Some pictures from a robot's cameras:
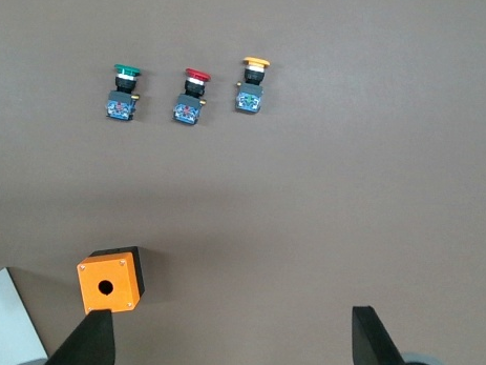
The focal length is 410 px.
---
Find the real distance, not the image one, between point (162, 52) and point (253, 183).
Straight line: 0.243m.
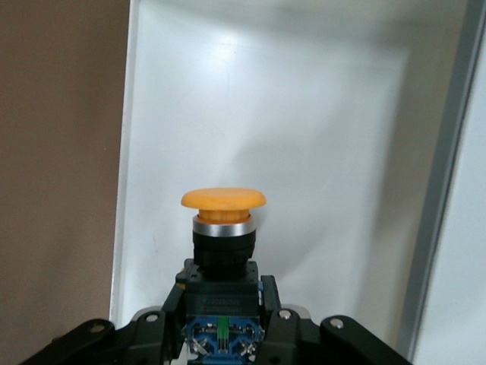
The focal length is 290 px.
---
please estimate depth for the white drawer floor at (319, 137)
0.207m.
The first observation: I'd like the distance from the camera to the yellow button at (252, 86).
The depth is 0.588m.
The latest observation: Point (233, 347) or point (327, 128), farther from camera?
The farther one is point (327, 128).
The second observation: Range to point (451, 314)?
0.157m or so.
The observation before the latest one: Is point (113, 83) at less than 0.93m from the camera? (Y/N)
Y
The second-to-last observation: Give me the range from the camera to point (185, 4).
0.599m, roughly.
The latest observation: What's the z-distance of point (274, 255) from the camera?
It's about 0.220m away.
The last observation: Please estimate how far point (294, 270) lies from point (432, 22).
I'd say 0.195m.
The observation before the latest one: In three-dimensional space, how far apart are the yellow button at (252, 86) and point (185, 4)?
Roughly 0.160m in a straight line.
